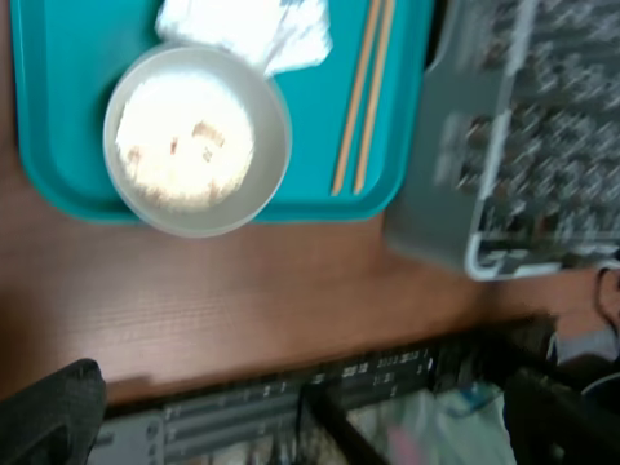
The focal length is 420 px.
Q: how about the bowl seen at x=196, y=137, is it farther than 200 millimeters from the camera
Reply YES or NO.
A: YES
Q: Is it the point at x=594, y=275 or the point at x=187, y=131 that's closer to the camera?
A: the point at x=187, y=131
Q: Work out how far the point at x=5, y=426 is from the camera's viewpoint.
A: 64 millimeters
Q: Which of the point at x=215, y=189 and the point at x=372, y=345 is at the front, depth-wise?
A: the point at x=215, y=189
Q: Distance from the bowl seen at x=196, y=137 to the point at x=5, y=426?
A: 246 millimeters
